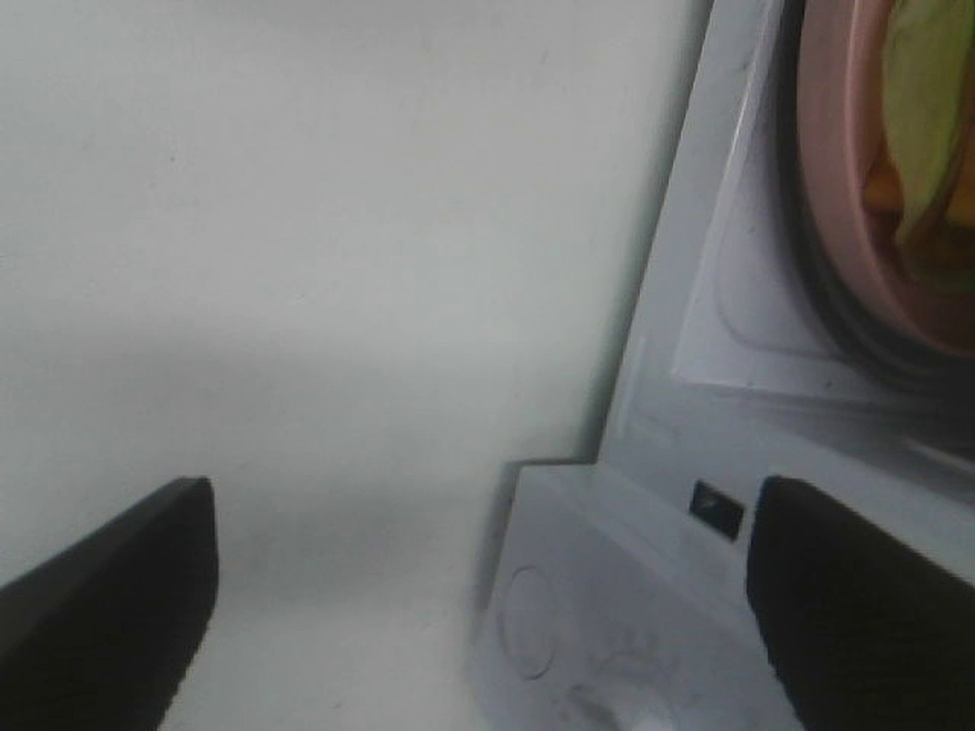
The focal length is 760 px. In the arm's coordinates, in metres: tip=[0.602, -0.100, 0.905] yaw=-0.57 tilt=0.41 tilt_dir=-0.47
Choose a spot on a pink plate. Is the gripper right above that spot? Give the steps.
Pink plate: pixel (841, 128)
Going straight down, the gripper lands at: (288, 288)
Error right in the image ~ 0.162 m
Error up in the image ~ 0.055 m
Image right, in the arm's axes = (cos(yaw), sin(yaw)) = (cos(-0.57), sin(-0.57)) = (0.842, -0.540)
Image up, in the arm's axes = (-sin(yaw), cos(yaw)) = (0.540, 0.842)
Move = error right * image right + error up * image up = 0.162 * (0.842, -0.540) + 0.055 * (0.540, 0.842) = (0.166, -0.041) m
New position = tip + move = (0.602, -0.100) + (0.166, -0.041) = (0.768, -0.141) m
Length of the move = sqrt(0.166**2 + (-0.041)**2) = 0.171 m
Lined up (within 0.02 m)? 0.171 >= 0.02, so no
